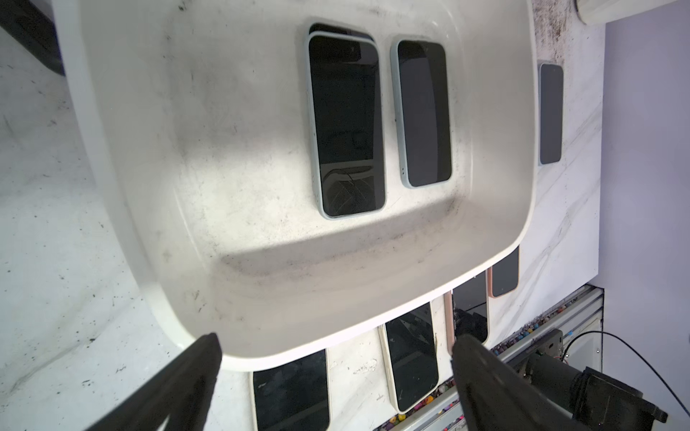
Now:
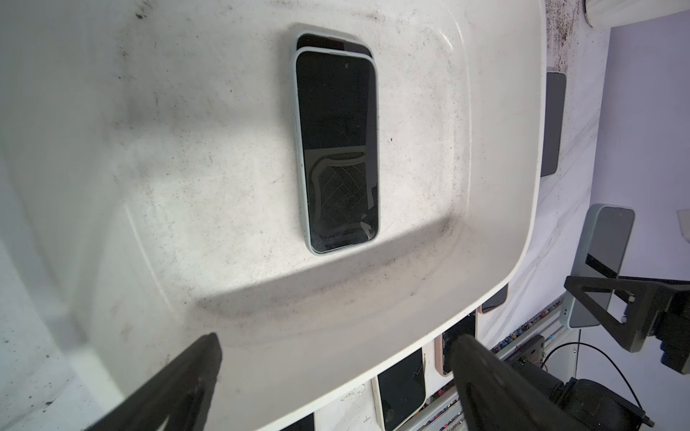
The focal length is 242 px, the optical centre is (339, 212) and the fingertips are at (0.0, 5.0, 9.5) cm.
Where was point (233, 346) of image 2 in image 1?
[253, 297]
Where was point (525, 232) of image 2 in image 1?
[528, 203]
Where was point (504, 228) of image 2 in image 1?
[507, 203]
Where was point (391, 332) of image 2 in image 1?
[398, 290]
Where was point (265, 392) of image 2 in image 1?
[283, 329]
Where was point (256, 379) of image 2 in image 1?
[274, 321]
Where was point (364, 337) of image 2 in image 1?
[373, 294]
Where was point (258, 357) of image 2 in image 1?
[276, 306]
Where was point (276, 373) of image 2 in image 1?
[292, 317]
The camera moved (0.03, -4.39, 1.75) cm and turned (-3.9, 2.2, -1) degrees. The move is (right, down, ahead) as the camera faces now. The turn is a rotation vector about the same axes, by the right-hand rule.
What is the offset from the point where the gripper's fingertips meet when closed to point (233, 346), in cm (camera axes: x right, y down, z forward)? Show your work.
Same point in image 1: (253, 297)
Lens distortion: small
With the camera's turn undone = (253, 297) rotated by (3.9, -2.2, 1) degrees = (243, 278)
Shift in y = 278 - 346 = -68 px
Pixels from centre = 278 - 212 = 66 px
Depth = (focal length · move down - pixels from centre · move ahead) / shift = (242 · (-4.39) - 66 · 1.75) / (-68) = (-1062.38 - 115.5) / (-68) = -1177.88 / (-68) = 17.3 cm
Right of the camera ≈ -7.6 cm
Down from the camera ≈ 8.9 cm
Offset = (right, down, depth) - fingertips = (-7.6, 8.9, 17.3) - (0.0, 5.0, 9.5) = (-7.6, 3.9, 7.8) cm
Is that point where the fingertips would close? no
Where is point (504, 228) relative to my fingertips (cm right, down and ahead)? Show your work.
Same point in image 1: (507, 203)
Lens distortion: small
With the camera's turn undone = (507, 203) rotated by (3.9, -2.2, 1) degrees = (495, 190)
Shift in y = 190 - 228 = -38 px
Pixels from centre = 190 - 212 = -22 px
Depth = (focal length · move down - pixels from centre · move ahead) / shift = (242 · (-4.39) - (-22) · 1.75) / (-38) = (-1062.38 - (-38.5)) / (-38) = -1023.88 / (-38) = 26.9 cm
Right of the camera = (x - centre x) · depth / focal length = (504 - 339) · 26.9 / 242 = 18.3 cm
Down from the camera = (y - centre y) · depth / focal length = (228 - 212) · 26.9 / 242 = 1.8 cm
Offset = (right, down, depth) - fingertips = (18.3, 1.8, 26.9) - (0.0, 5.0, 9.5) = (18.3, -3.2, 17.4) cm
Is that point where the fingertips would close? no
